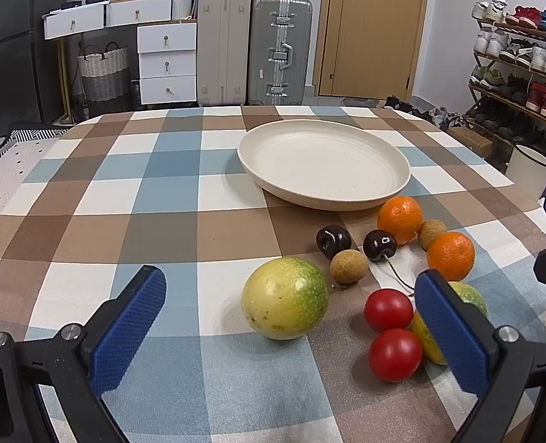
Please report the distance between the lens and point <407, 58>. Around 2.436m.
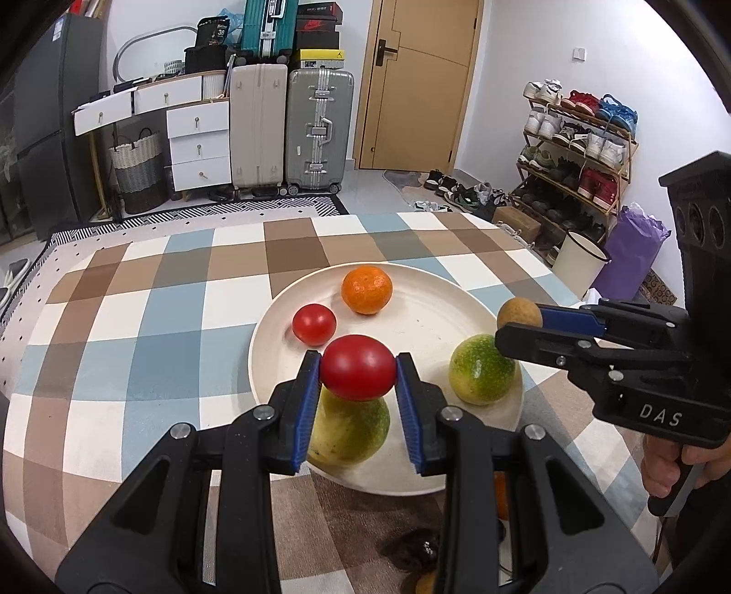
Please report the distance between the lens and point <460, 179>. Around 2.560m.
